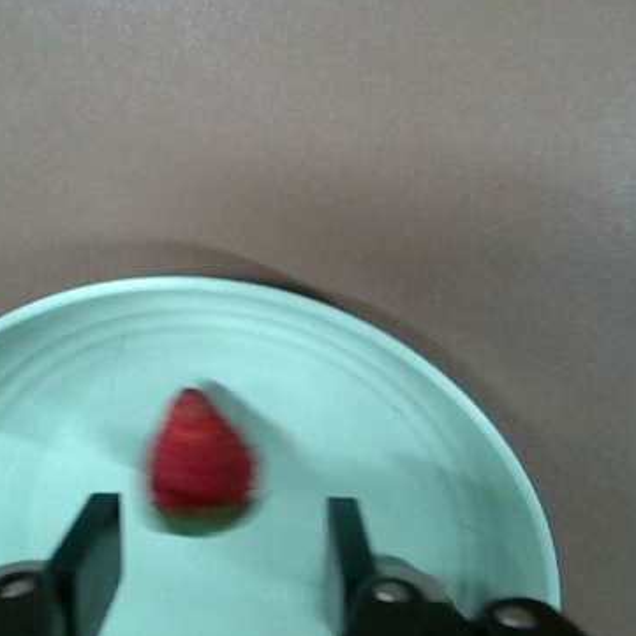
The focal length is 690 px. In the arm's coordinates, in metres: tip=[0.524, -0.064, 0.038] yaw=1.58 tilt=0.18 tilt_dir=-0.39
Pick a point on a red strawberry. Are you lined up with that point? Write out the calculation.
Red strawberry: pixel (201, 467)
Spot straight below the gripper: (233, 503)
Gap right in the image ≈ -0.008 m
Gap up in the image ≈ 0.012 m
Image right, in the arm's axes = (cos(yaw), sin(yaw)) = (cos(1.58), sin(1.58)) = (-0.009, 1.000)
Image up, in the arm's axes = (-sin(yaw), cos(yaw)) = (-1.000, -0.009)
Move = gap right · image right + gap up · image up = -0.008 · (-0.009, 1.000) + 0.012 · (-1.000, -0.009) = (-0.012, -0.008) m
Target = tip + move = (0.524, -0.064) + (-0.012, -0.008) = (0.512, -0.072) m
Distance to move = √((-0.012)² + (-0.008)²) = 0.014 m
Lined up (within 0.02 m)? 0.014 < 0.02, so yes
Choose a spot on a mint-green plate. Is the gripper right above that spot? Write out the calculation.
Mint-green plate: pixel (37, 416)
Spot straight below the gripper: (233, 503)
Gap right in the image ≈ -0.060 m
Gap up in the image ≈ 0.019 m
Image right, in the arm's axes = (cos(yaw), sin(yaw)) = (cos(1.58), sin(1.58)) = (-0.009, 1.000)
Image up, in the arm's axes = (-sin(yaw), cos(yaw)) = (-1.000, -0.009)
Move = gap right · image right + gap up · image up = -0.060 · (-0.009, 1.000) + 0.019 · (-1.000, -0.009) = (-0.018, -0.060) m
Target = tip + move = (0.524, -0.064) + (-0.018, -0.060) = (0.506, -0.124) m
Distance to move = √((-0.018)² + (-0.060)²) = 0.063 m
Lined up (within 0.02 m)? 0.063 ≥ 0.02, so no
